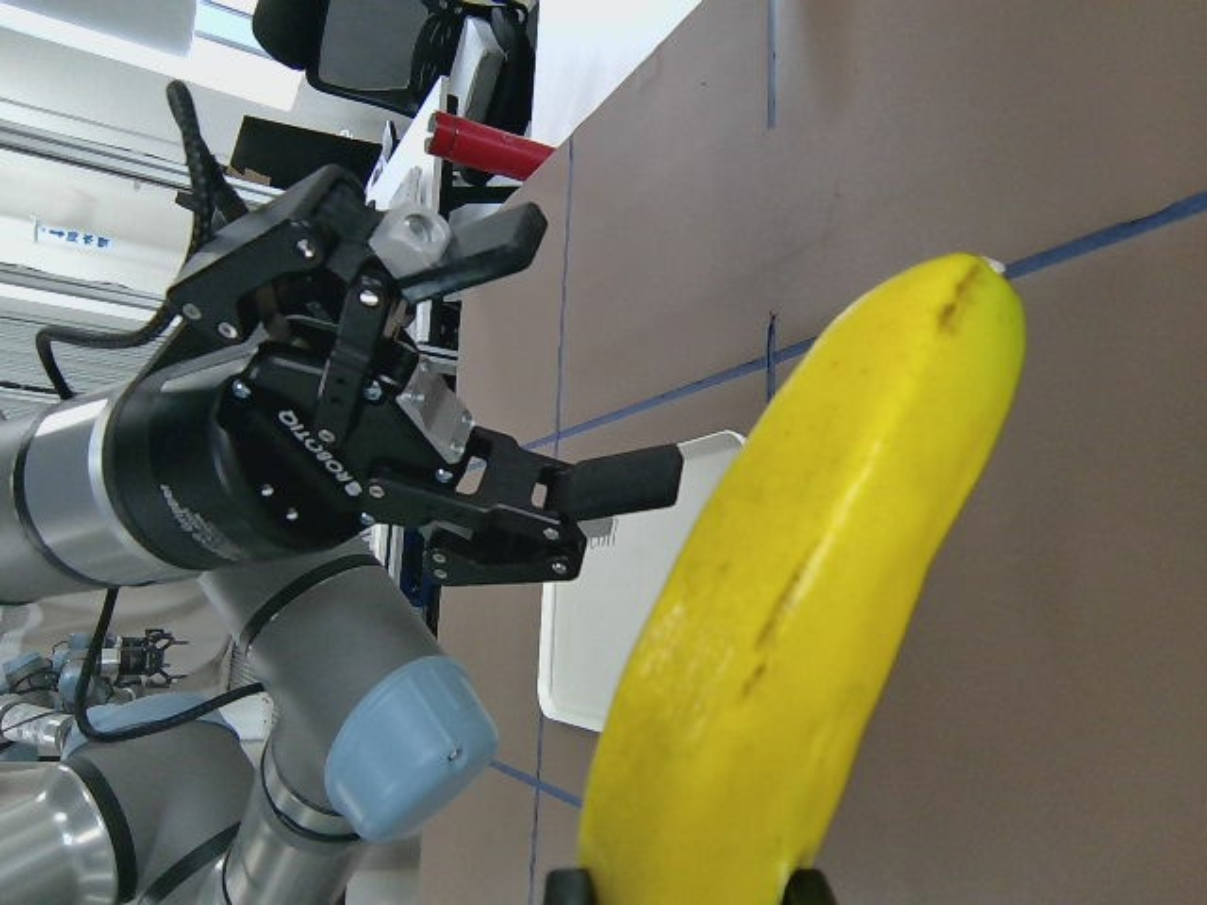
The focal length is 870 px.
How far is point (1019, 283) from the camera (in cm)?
51.2
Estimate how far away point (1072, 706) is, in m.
0.451
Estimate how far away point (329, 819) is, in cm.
40.1
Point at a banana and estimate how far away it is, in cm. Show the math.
Position in the image: (764, 651)
Edge pixels: (690, 537), (903, 629)
Size in the image = sqrt((903 - 690)**2 + (629 - 537)**2) = 232 px
Physical size ~ 3.1 cm
Depth = focal length * physical size / size in the image = 870 * 3.1 / 232 = 11.6 cm
